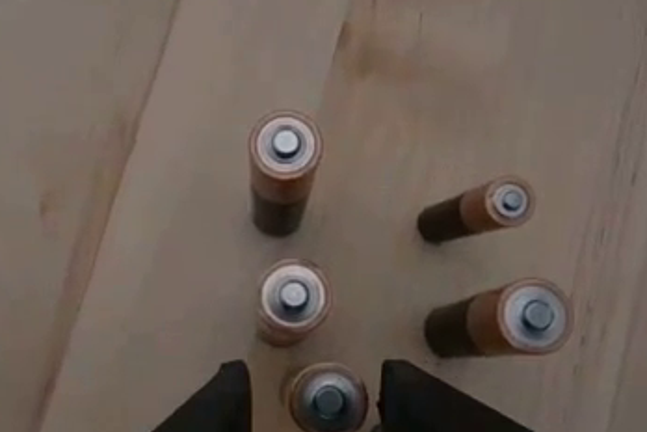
Along the direction of approach, how far does the dark copper-ended battery @ (287, 138) lie ahead of the tips (meters)?
0.018 m.
Compute the distance between the fingertips and the copper-topped battery @ (493, 207).
A) 0.214 m
B) 0.025 m
C) 0.051 m
D) 0.105 m
C) 0.051 m
Estimate the sideways and vertical offset of the dark copper-ended battery @ (287, 138) from the gripper's line of sight.
A) 0.004 m left, 0.043 m down
B) 0.004 m left, 0.043 m up
B) 0.004 m left, 0.043 m up
